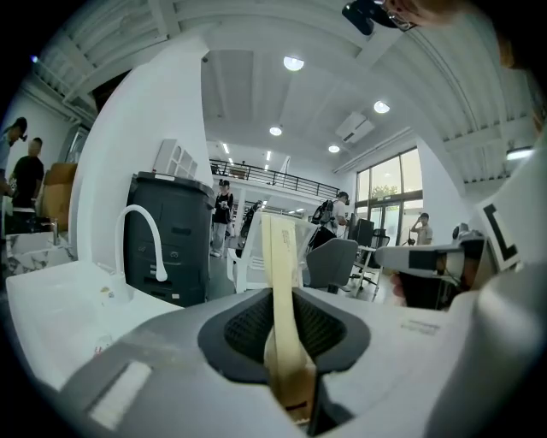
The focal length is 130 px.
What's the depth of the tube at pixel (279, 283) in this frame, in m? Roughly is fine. Its depth is about 0.1 m.
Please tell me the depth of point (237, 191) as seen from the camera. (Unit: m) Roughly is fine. Roughly 5.1 m.
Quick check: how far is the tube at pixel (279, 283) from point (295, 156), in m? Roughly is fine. It's about 6.0 m.
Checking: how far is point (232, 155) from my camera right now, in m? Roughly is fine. 5.4 m.
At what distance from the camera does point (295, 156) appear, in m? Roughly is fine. It's 5.2 m away.
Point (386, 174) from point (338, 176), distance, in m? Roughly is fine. Roughly 2.2 m.
